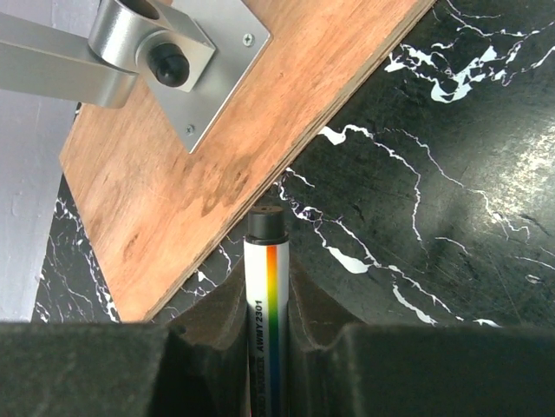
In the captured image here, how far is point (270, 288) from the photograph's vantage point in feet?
0.324

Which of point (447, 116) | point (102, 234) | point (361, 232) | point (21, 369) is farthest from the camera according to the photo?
point (102, 234)

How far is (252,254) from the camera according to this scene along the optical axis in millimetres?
98

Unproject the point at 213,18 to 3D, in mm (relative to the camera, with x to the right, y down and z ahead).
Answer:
(-43, -127, 252)

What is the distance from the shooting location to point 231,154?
249mm

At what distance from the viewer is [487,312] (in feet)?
0.550

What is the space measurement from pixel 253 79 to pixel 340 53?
61mm

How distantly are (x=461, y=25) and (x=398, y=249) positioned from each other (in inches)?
4.31

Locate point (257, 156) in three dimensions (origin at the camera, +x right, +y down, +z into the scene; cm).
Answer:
(-1.3, -3.2, 23.5)

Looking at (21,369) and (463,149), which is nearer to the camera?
(21,369)

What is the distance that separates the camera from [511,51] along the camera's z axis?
0.161m

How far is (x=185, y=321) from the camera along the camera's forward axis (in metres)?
0.081

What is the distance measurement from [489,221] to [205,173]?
177 millimetres

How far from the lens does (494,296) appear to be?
0.166m

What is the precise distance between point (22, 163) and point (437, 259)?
0.444 m

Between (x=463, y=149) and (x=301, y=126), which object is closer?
(x=463, y=149)

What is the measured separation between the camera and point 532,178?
0.157 metres

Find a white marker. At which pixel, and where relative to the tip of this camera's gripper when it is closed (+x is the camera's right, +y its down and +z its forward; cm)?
(269, 303), offset (0.7, 0.6, -5.0)

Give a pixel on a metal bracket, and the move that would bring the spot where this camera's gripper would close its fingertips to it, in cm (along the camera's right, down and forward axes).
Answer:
(166, 52), offset (-5.5, -11.0, 6.9)
